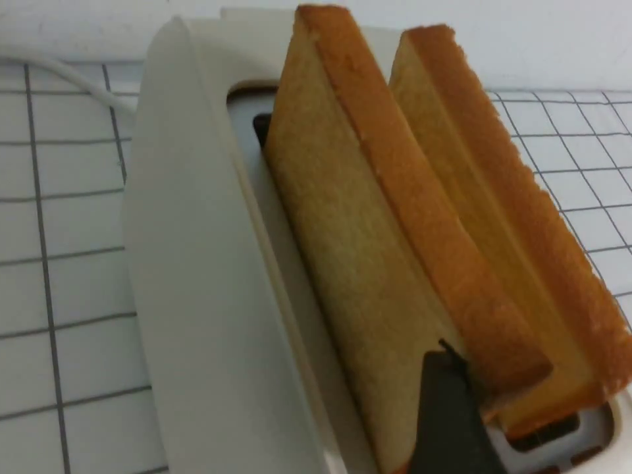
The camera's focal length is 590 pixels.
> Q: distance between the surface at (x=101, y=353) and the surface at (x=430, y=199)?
22.1 centimetres
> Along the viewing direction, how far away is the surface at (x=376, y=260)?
12.9 centimetres
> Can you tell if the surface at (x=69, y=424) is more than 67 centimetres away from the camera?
no
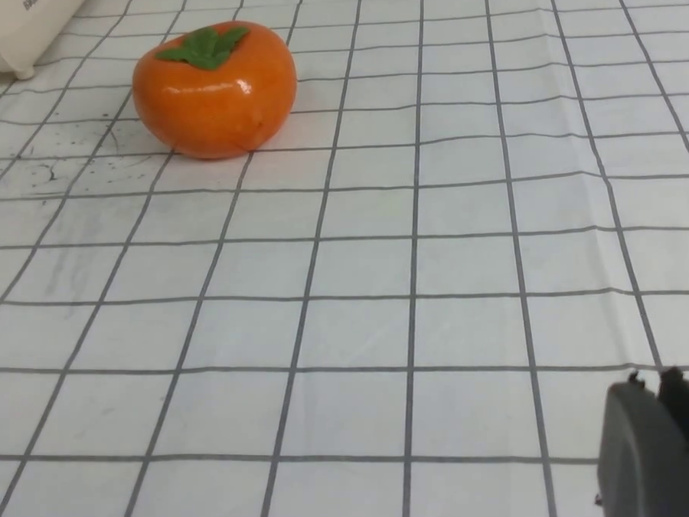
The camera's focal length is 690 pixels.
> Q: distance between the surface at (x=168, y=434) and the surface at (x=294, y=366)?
5.4 centimetres
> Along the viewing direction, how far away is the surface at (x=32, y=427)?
27.9 centimetres
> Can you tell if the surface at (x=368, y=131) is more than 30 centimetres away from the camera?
yes
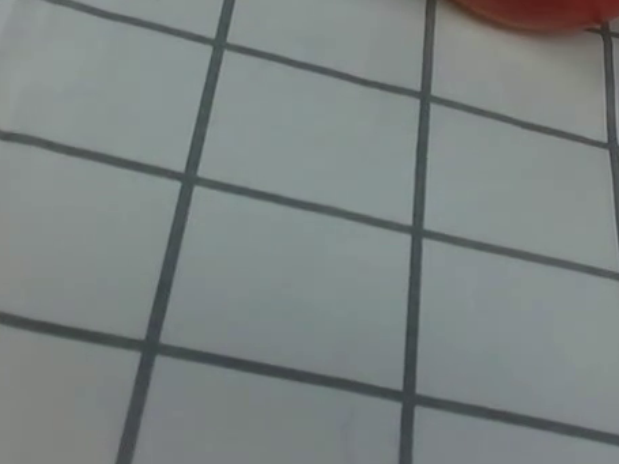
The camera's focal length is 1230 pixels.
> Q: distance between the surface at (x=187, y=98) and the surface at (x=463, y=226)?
6.1 centimetres
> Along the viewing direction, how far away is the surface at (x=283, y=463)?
20.6 centimetres
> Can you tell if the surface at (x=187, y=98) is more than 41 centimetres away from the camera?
no
